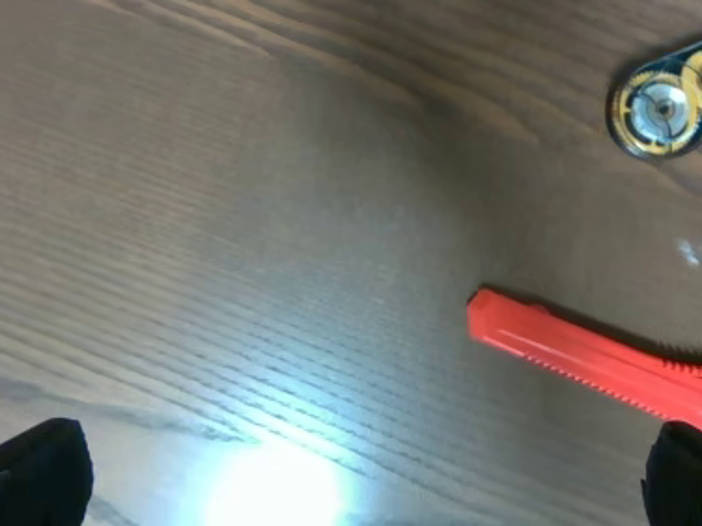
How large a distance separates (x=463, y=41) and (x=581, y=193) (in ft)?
0.310

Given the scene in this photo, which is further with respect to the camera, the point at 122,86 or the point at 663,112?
the point at 122,86

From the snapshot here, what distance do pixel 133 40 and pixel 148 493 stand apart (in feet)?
0.738

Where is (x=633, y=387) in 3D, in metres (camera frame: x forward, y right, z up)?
(0.283, 0.133, -0.058)

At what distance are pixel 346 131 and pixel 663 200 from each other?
0.160 metres

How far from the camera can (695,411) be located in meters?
0.281

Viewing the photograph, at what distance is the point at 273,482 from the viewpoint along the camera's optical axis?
302mm

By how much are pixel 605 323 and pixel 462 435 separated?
8.9 cm

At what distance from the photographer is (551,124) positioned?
11.57 inches

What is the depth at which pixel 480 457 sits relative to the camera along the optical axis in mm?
299

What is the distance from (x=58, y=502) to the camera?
0.090 m

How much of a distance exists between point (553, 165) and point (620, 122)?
37mm

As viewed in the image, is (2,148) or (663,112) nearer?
(663,112)

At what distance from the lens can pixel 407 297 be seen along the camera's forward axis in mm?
298

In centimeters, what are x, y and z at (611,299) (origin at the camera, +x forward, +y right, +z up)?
(29.5, 12.8, -1.8)

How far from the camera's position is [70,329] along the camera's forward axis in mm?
303

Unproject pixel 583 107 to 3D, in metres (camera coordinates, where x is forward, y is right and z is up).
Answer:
(0.293, 0.115, 0.077)

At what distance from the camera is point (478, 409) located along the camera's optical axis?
0.299 m

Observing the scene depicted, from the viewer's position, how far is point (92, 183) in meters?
0.301

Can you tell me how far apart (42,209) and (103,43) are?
0.088m
